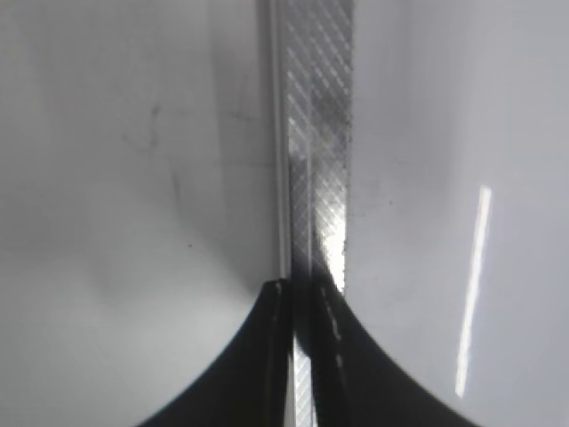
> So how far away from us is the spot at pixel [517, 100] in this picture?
From where the picture was taken, the spot at pixel [517, 100] is about 0.118 metres away.
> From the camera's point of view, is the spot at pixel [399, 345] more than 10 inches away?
nope
